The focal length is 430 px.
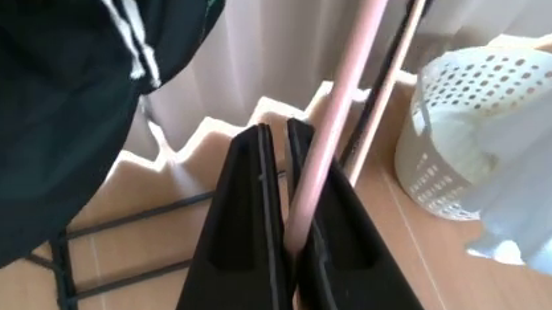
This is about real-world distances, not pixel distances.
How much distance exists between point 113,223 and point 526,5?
1.293 meters

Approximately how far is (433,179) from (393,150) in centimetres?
29.0

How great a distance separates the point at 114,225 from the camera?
119.0 centimetres

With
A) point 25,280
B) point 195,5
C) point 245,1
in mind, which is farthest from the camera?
point 25,280

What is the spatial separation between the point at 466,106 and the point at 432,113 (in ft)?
0.305

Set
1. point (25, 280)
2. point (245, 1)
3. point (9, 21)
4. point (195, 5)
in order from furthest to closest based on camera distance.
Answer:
point (25, 280)
point (245, 1)
point (195, 5)
point (9, 21)

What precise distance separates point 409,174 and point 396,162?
10.9 centimetres

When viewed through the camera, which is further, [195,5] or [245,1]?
[245,1]

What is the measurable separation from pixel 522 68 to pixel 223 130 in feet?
2.641

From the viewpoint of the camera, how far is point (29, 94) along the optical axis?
0.329 m

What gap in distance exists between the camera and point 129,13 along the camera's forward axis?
0.363m

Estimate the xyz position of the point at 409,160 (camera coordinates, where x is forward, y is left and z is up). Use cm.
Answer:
(111.2, -33.1, -1.4)

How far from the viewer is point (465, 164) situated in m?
1.266

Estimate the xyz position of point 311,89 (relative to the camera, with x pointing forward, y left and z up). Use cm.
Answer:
(120.8, -9.5, 18.2)

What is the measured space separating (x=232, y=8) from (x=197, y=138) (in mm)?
557

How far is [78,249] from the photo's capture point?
1170 mm

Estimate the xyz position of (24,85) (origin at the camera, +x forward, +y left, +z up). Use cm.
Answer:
(32.0, 19.4, 5.4)

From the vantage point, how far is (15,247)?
51.1 cm

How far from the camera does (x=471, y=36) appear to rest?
1.312 m

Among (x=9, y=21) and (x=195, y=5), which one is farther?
(x=195, y=5)

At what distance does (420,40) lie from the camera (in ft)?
4.117

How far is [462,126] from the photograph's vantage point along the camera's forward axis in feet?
4.321

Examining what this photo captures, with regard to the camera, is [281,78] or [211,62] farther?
[281,78]
